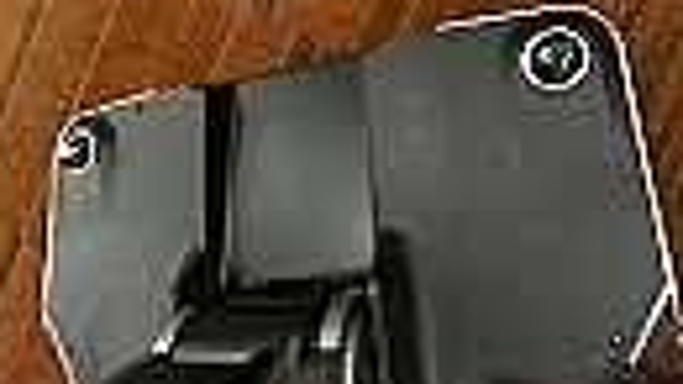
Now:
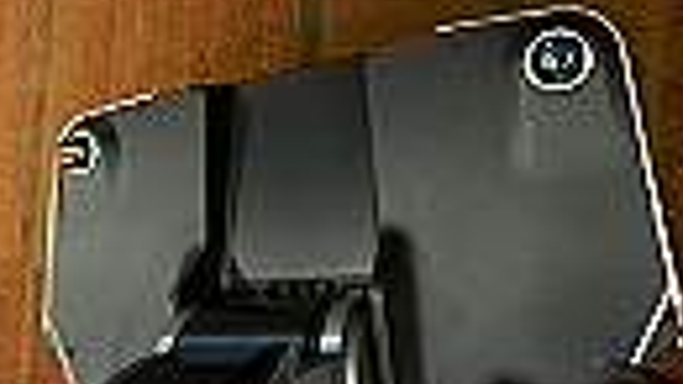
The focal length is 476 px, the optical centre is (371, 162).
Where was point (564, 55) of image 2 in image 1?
moved
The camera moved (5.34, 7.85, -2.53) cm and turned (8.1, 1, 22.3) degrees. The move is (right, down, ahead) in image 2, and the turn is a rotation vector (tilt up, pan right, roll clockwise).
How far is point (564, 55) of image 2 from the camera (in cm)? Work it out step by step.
Same point in image 1: it moved, so can't triangulate
Depth by eye ≈ 39.8 cm
